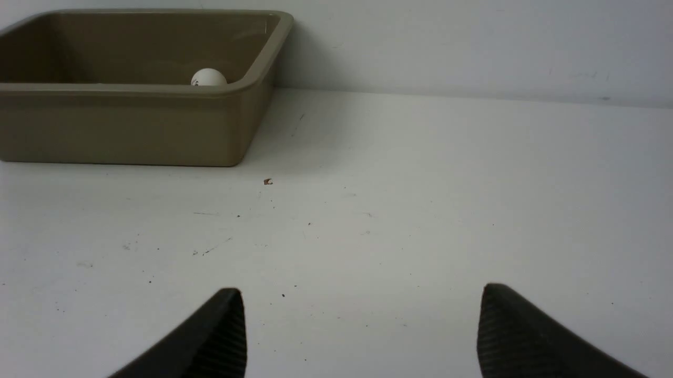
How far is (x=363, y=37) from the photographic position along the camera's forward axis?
0.550 metres

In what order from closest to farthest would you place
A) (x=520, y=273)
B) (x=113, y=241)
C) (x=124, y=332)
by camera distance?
(x=124, y=332), (x=520, y=273), (x=113, y=241)

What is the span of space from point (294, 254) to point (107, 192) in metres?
0.193

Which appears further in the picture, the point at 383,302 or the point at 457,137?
the point at 457,137

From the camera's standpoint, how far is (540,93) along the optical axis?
1.826ft

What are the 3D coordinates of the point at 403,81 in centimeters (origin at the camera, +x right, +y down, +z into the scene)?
(6.8, -14.0, 57.3)

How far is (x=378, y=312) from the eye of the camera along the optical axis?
305 mm

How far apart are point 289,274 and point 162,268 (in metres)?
0.092

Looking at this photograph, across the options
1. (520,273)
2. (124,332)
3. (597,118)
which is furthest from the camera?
(597,118)

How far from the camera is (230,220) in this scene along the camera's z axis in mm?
385

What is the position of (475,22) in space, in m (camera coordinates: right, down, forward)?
(0.140, -0.191, 0.522)

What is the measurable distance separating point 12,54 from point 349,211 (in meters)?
0.407

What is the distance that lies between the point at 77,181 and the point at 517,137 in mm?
424

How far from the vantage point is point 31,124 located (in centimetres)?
42.1

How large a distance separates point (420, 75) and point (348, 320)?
1.172ft

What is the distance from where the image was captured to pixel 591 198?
39.8 cm

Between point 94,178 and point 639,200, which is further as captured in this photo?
point 94,178

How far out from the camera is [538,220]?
0.376 meters

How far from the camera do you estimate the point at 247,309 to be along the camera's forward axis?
30.9 cm

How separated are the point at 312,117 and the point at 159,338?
0.308m

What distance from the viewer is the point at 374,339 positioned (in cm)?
28.7

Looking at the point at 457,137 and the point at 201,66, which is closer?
the point at 457,137

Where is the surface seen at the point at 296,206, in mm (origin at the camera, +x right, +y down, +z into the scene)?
(-42, 7, 398)
